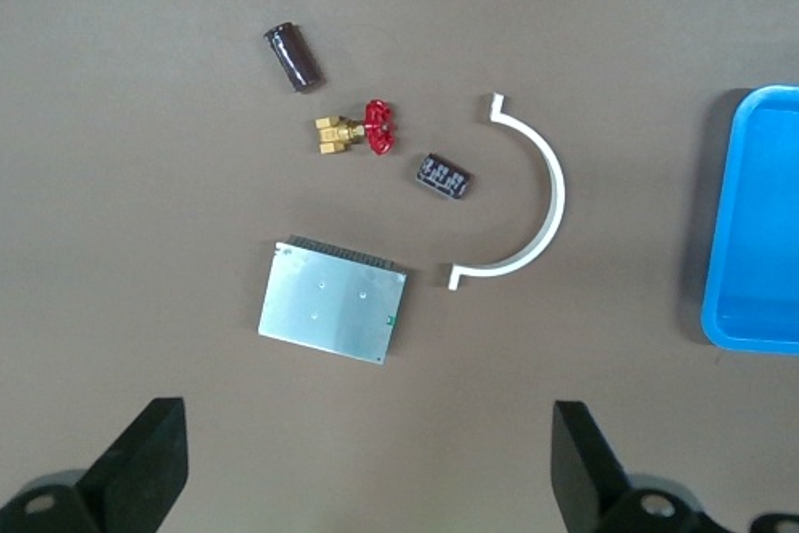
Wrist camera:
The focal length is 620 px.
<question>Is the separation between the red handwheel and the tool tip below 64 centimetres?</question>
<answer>Yes.</answer>
